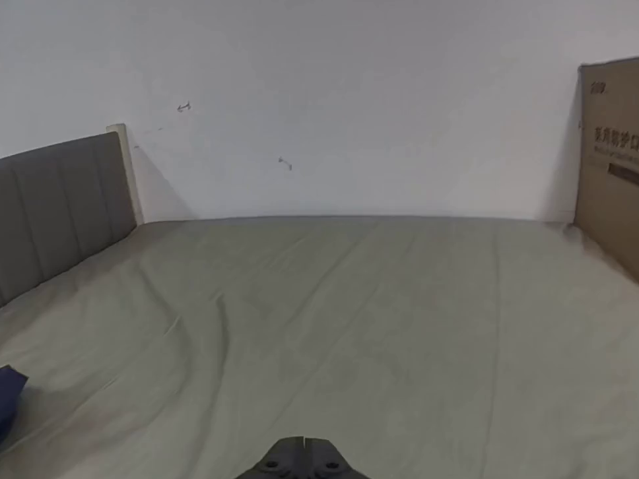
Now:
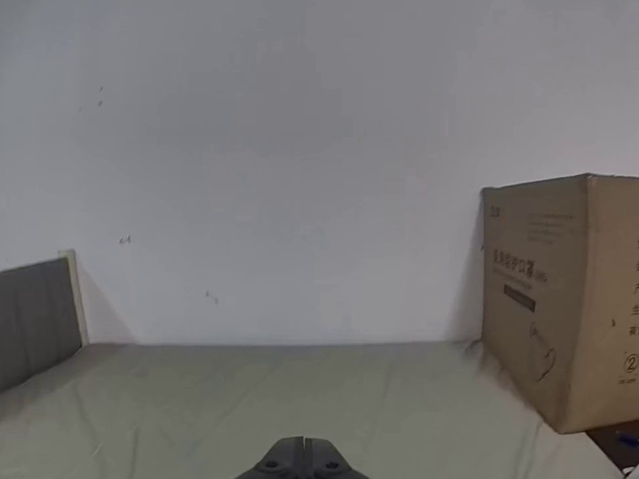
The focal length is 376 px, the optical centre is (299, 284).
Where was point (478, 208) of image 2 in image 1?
[576, 84]
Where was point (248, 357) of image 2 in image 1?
[331, 226]
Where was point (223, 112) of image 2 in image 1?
out of view
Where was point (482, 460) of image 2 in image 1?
[620, 336]
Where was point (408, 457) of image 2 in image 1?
[547, 326]
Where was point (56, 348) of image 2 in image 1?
[108, 229]
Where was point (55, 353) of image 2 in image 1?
[108, 234]
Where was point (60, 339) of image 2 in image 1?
[112, 219]
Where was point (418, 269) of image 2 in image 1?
[515, 140]
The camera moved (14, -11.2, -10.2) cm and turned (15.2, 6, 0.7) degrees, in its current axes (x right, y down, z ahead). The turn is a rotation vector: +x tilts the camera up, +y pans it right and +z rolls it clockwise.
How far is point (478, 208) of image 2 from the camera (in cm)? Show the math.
In image 1: (576, 84)
Lens distortion: too large to triangulate
Depth by eye ≈ 111.9 cm
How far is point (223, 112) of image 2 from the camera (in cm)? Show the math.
In image 1: out of view, so can't triangulate
Depth by eye ≈ 117.7 cm
